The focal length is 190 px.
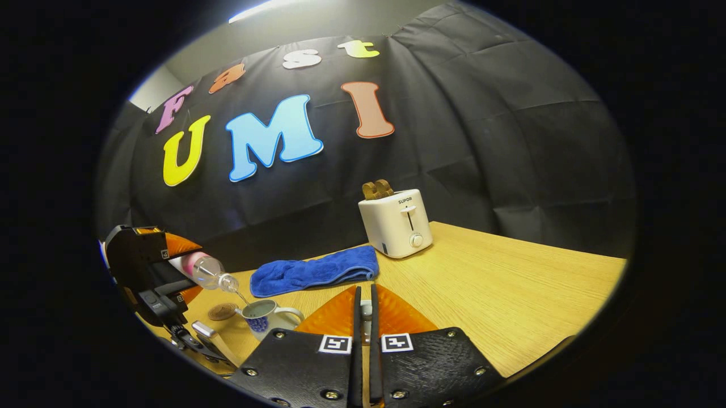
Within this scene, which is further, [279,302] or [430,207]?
[430,207]

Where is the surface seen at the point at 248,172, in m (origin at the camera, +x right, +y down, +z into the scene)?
(-0.417, -0.148, 0.536)

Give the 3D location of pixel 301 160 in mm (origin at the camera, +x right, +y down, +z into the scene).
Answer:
(-222, -192, 581)

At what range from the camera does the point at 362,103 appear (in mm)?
631

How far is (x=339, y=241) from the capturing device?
2.058 feet

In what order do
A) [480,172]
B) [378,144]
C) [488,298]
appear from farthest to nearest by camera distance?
[378,144] → [480,172] → [488,298]

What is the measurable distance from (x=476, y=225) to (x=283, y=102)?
938 millimetres

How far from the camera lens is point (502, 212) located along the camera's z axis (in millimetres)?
482

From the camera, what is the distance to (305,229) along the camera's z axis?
59.8 centimetres

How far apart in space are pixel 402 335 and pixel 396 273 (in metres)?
0.291

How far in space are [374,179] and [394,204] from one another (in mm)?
285

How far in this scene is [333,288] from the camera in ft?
1.091

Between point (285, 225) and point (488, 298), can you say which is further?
point (285, 225)

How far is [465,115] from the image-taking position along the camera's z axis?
50.8cm

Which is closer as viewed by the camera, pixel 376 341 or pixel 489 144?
pixel 376 341

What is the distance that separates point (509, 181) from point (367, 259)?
0.515 m

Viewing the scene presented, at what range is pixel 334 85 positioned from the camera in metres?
0.602

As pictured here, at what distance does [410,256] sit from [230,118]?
0.879 m

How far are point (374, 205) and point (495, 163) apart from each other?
448 mm

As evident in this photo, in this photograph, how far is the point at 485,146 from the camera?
482 millimetres

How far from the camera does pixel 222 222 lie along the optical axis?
51.8cm

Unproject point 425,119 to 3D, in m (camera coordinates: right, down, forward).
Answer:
(0.256, -0.427, 0.643)

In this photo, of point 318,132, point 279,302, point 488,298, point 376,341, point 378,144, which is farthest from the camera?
point 378,144
